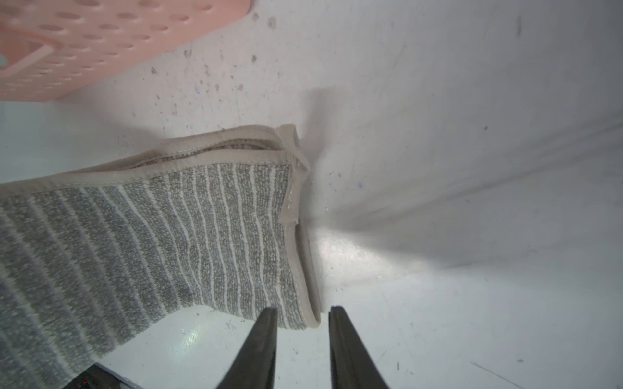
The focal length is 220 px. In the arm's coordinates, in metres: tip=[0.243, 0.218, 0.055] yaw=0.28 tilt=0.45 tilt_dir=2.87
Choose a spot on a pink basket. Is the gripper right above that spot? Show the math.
Pink basket: pixel (68, 42)
Going straight down, the gripper lands at: (332, 268)
Error right in the image ≈ -0.129 m
Error up in the image ≈ 0.115 m
Image right, in the arm's axes = (cos(yaw), sin(yaw)) = (cos(0.28), sin(0.28)) = (0.961, 0.276)
Image up, in the arm's axes = (-sin(yaw), cos(yaw)) = (-0.276, 0.961)
Move = error right × image right + error up × image up = -0.129 × (0.961, 0.276) + 0.115 × (-0.276, 0.961) = (-0.156, 0.075) m
Target = tip + move = (0.243, 0.218) + (-0.156, 0.075) = (0.087, 0.293) m
Distance to move = √((-0.156)² + 0.075²) = 0.173 m
Lined up (within 0.02 m)? 0.173 ≥ 0.02, so no
